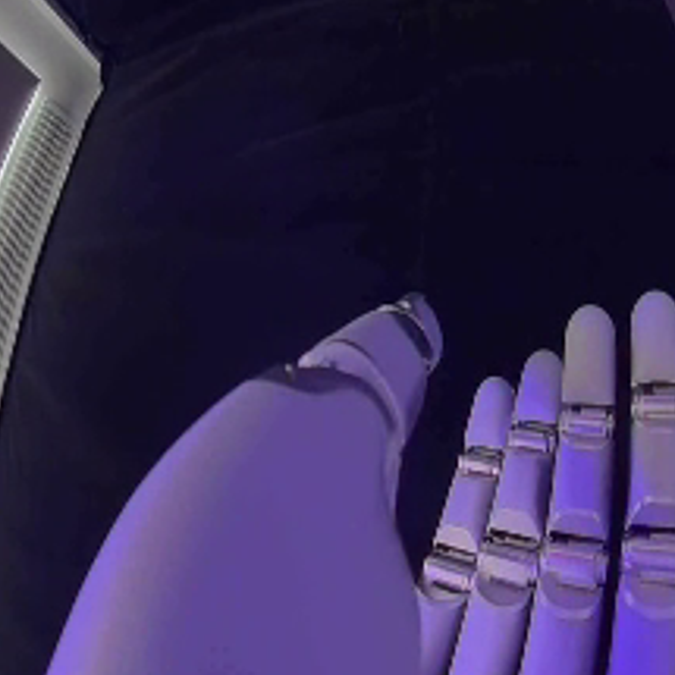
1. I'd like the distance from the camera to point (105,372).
Point (105,372) has a depth from the camera of 918 millimeters.
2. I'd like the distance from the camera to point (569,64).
Point (569,64) has a depth from the camera of 753 millimeters.
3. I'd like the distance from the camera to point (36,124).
Point (36,124) has a depth from the camera of 1311 millimeters.
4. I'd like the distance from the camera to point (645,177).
Point (645,177) has a depth from the camera of 615 millimeters.
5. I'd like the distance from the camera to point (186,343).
Point (186,343) has a depth from the camera of 839 millimeters.
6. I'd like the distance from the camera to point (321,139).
Point (321,139) has a depth from the camera of 893 millimeters.
